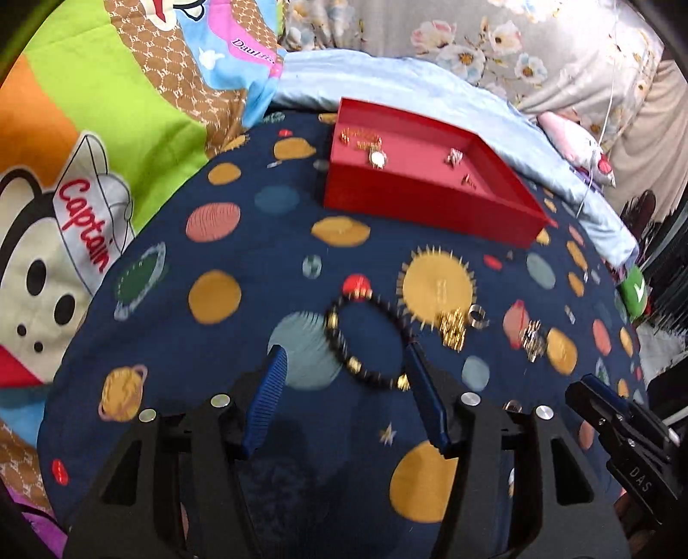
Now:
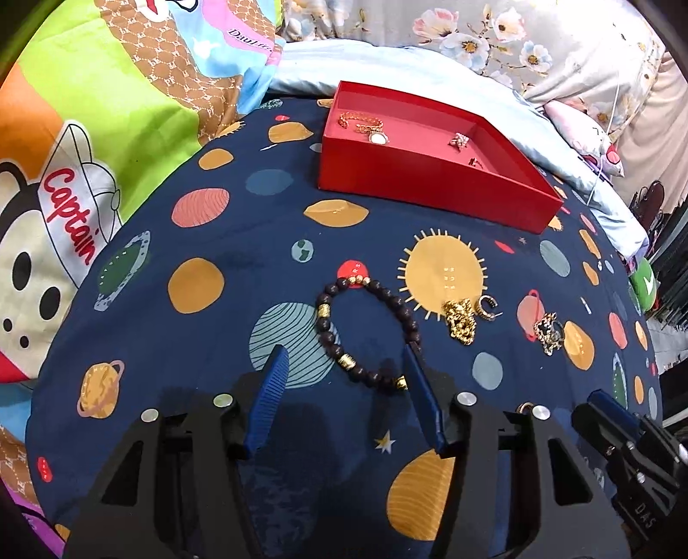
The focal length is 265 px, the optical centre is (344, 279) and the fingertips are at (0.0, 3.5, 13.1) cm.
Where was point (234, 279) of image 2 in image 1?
[250, 291]
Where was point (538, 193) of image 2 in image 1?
[525, 213]
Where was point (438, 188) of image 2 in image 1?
[433, 208]
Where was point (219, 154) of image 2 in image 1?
[227, 169]
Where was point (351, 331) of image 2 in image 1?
[356, 338]
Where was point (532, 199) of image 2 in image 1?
[521, 218]
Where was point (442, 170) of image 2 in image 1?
[438, 193]
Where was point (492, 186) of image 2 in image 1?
[484, 207]
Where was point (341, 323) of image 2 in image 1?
[348, 331]
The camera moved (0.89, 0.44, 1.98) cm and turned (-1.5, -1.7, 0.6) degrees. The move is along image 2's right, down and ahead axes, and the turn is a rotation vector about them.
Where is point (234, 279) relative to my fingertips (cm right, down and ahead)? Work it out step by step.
Match in image 1: (250, 291)
Lens distortion: too large to triangulate
Depth by eye: about 14.8 cm
Right of the camera: about -6.5 cm
Down from the camera: about 0.0 cm
Offset = (right, down, depth) - fingertips = (-6.5, 0.0, 14.8) - (0.0, 3.5, 13.1) = (-6.5, -3.5, 1.7) cm
Between the fingers? no
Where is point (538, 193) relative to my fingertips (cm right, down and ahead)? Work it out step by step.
Match in image 1: (525, 213)
Lens distortion: too large to triangulate
Depth by eye: about 18.7 cm
Right of the camera: about 17.9 cm
Down from the camera: about -7.9 cm
Offset = (right, down, depth) - fingertips = (17.9, -7.9, 18.7) - (0.0, 3.5, 13.1) = (17.9, -11.4, 5.6) cm
Between the fingers? no
